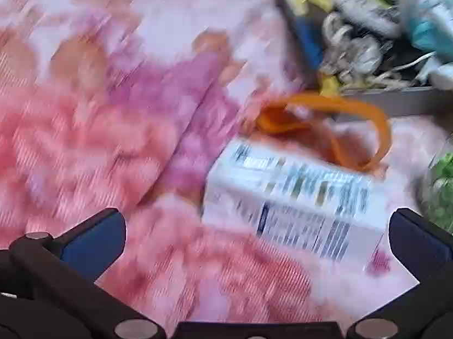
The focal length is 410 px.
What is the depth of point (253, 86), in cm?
35.7
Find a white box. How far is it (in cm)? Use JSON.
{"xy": [317, 206], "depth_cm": 23.6}
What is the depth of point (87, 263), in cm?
10.8
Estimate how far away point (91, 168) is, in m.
0.216
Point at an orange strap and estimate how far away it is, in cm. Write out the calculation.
Position in the image: (275, 120)
Endpoints: (274, 100), (389, 148)
Size in the image = √((389 - 274)² + (148 - 100)²) = 125 px
Actual size ≈ 9.4 cm
Distance from the camera = focal length · actual size / size in the image = 410 · 9.4 / 125 = 30.8 cm
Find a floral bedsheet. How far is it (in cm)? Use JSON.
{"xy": [92, 71], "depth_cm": 26.5}
